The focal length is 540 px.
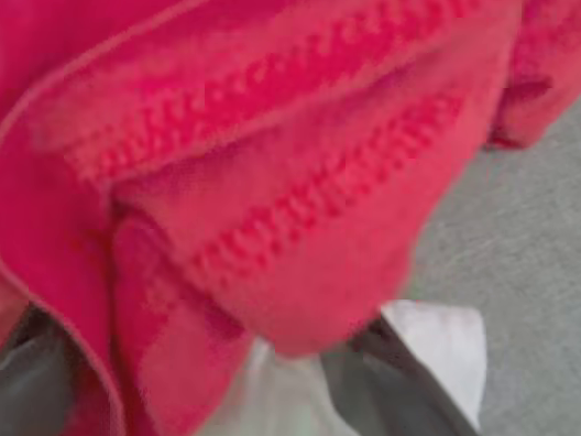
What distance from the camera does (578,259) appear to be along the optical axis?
16.2 cm

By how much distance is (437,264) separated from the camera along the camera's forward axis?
0.145 m

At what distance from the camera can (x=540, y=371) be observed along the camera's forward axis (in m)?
0.151

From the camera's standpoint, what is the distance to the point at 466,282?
147 mm

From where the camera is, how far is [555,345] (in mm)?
154

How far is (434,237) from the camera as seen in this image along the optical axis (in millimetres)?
146

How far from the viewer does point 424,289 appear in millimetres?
142
